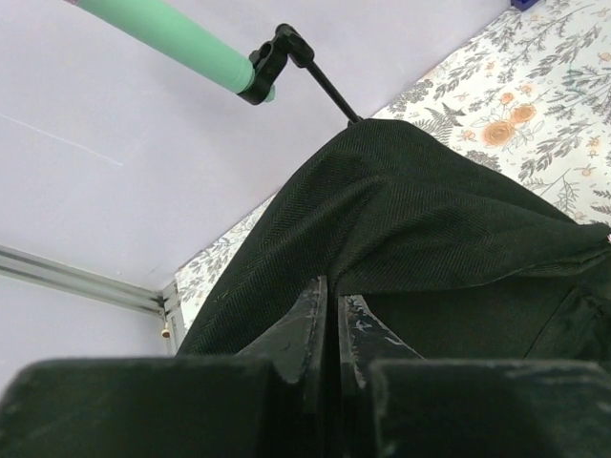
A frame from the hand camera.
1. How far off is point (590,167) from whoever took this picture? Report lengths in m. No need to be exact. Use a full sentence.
The camera sees point (590,167) at a depth of 0.46m.
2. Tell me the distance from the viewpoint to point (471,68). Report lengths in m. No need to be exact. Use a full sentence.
Along the camera's viewing axis, point (471,68) is 0.61m out.
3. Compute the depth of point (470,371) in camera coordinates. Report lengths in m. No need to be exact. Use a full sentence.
Point (470,371) appears at a camera distance of 0.03m.
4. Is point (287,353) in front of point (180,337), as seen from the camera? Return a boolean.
true
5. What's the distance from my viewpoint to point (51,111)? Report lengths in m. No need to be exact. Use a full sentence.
The distance between the lens and point (51,111) is 0.52m.
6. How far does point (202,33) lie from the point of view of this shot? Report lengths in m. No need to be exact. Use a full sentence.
The camera is separated from point (202,33) by 0.33m.
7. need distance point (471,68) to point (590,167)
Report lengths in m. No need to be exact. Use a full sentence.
From point (471,68) to point (590,167) it is 0.25m.
